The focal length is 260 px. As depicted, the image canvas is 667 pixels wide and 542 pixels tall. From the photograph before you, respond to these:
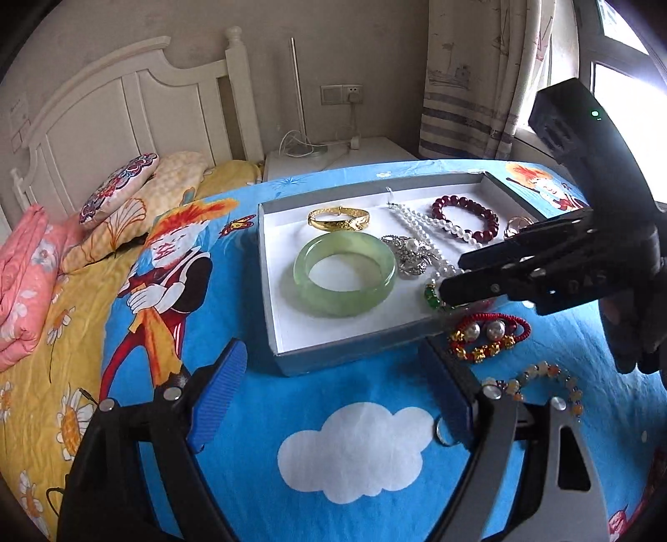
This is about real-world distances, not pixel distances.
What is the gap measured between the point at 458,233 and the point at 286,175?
2.065ft

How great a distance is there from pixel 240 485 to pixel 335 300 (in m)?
0.13

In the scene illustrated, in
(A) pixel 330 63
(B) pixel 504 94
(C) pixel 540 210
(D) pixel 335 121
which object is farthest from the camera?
(D) pixel 335 121

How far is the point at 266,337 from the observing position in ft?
0.57

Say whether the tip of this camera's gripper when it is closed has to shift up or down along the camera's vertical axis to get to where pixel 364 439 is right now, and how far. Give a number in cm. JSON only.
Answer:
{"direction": "down", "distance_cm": 5.7}

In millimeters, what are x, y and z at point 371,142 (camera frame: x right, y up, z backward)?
(157, 531, -926)

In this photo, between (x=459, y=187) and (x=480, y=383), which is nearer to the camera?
(x=480, y=383)

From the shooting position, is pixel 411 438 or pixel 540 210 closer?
pixel 411 438

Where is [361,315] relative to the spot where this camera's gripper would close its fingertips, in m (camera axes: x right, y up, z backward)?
(0.020, 0.006, -0.048)

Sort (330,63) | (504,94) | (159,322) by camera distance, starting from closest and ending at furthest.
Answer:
1. (159,322)
2. (504,94)
3. (330,63)

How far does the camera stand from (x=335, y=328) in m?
0.17

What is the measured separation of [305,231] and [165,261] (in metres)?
0.17

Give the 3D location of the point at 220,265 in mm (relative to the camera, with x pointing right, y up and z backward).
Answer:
(-109, 9, -233)

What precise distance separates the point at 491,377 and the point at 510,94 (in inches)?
27.66

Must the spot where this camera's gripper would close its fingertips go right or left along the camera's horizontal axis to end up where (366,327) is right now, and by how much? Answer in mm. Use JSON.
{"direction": "right", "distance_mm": 23}

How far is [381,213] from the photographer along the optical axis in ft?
0.88

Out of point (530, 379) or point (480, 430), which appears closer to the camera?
point (480, 430)

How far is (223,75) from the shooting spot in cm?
66.5

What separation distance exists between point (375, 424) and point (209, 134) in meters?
1.07

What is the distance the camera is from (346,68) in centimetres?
77.2

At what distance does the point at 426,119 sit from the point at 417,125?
0.979 ft

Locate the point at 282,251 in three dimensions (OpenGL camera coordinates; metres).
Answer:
(-0.046, 0.021, -0.234)

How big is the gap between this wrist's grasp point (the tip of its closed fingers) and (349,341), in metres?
0.01

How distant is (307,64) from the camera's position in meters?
0.74

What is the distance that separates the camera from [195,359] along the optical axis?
16.1 cm

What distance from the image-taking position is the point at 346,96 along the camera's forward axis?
0.86 m

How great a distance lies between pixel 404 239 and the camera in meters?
0.22
